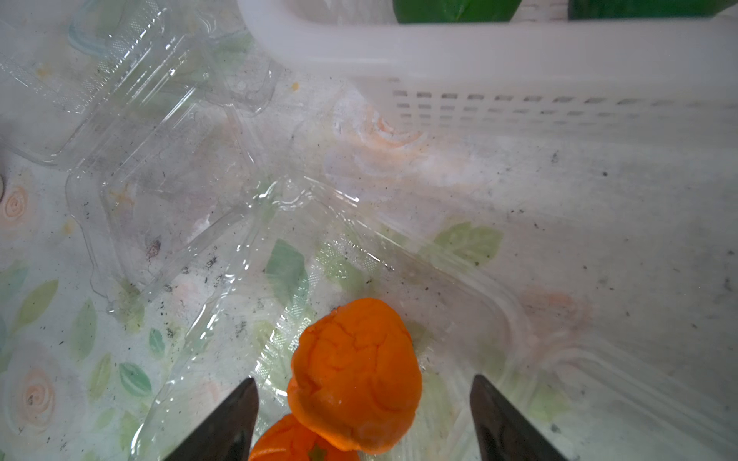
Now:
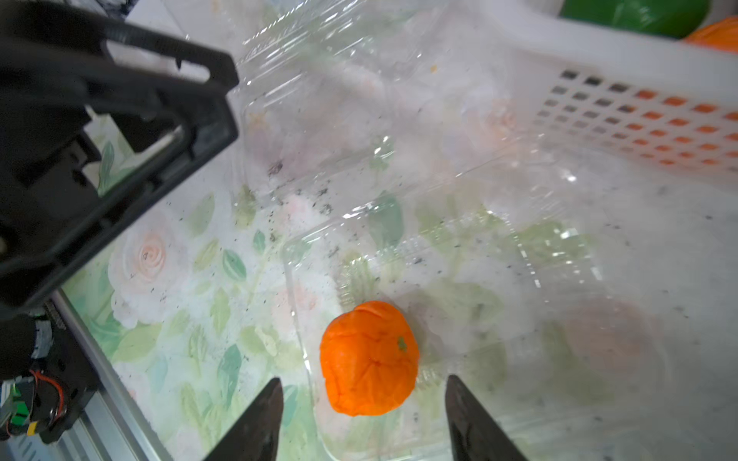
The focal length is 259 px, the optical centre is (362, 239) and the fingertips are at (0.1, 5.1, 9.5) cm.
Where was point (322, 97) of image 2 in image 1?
[185, 151]
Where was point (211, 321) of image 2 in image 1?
[125, 456]
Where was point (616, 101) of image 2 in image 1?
[459, 93]
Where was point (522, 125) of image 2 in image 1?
[398, 127]
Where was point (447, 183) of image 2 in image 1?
[340, 211]
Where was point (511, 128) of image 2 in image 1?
[390, 132]
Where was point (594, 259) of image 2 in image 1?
[507, 253]
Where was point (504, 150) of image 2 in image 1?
[390, 157]
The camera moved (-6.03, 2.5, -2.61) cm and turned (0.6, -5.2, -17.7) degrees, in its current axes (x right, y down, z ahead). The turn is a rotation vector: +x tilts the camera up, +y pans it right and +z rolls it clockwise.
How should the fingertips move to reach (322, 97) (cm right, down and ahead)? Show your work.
Match in image 1: (185, 151)
Lens distortion: small
Corrected for the turn = (185, 151) rotated by (-0.6, 5.2, 17.7) degrees = (250, 115)
Shift in x = 250 - 322 = -72 px
Pixels from centre = 250 - 362 = -112 px
Depth = (focal length * move right - pixels from centre * move ahead) / shift = (259 * (-6.03) - (-112) * (-2.61)) / (-72) = (-1561.77 - 292.32) / (-72) = -1854.09 / (-72) = 25.8 cm
Right of the camera: about -4.0 cm
Down from the camera: about -13.3 cm
Offset = (right, down, depth) - fingertips = (-4.0, -13.3, 25.8) - (0.1, 5.1, 9.5) = (-4.1, -18.4, 16.3) cm
Between the fingers? no
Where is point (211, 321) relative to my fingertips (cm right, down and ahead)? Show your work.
Match in image 1: (125, 456)
Lens distortion: small
Corrected for the turn = (125, 456) rotated by (-0.6, 5.2, 17.7) degrees = (114, 369)
Shift in x = 114 - 211 = -97 px
Pixels from centre = 114 - 362 = -248 px
Depth = (focal length * move right - pixels from centre * move ahead) / shift = (259 * (-6.03) - (-248) * (-2.61)) / (-97) = (-1561.77 - 647.28) / (-97) = -2209.05 / (-97) = 22.8 cm
Right of the camera: about -13.2 cm
Down from the camera: about 6.7 cm
Offset = (right, down, depth) - fingertips = (-13.2, 6.7, 22.8) - (0.1, 5.1, 9.5) = (-13.3, 1.6, 13.3) cm
Between the fingers? no
